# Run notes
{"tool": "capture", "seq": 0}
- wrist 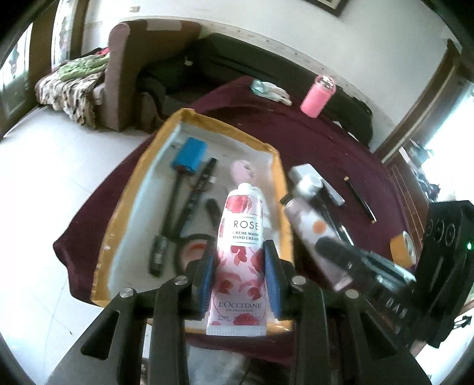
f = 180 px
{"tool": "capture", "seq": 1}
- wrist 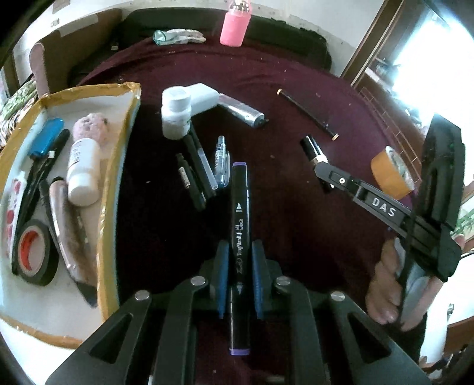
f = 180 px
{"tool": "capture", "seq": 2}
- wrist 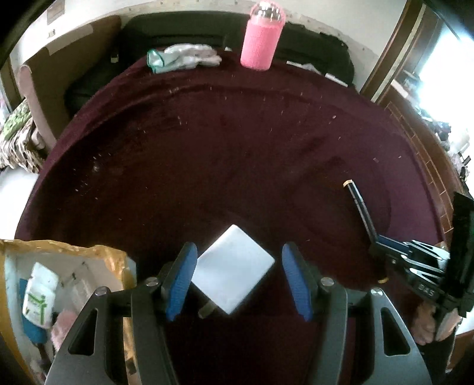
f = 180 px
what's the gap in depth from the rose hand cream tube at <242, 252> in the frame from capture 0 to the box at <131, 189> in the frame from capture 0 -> ~5.2 centimetres
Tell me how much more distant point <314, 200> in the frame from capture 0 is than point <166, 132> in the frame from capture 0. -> ~10.2 centimetres
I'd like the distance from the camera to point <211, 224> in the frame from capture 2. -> ~17.3 centimetres
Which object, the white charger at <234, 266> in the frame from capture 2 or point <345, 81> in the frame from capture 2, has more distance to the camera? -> point <345, 81> in the frame from capture 2
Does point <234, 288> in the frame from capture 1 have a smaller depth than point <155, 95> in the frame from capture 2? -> yes
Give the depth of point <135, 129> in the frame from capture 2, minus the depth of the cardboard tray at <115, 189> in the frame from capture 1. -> 7.8 centimetres
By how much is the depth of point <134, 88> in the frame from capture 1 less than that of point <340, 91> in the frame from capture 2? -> 24.0 centimetres
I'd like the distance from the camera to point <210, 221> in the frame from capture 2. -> ~17.4 centimetres
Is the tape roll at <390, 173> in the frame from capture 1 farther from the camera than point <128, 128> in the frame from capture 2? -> yes
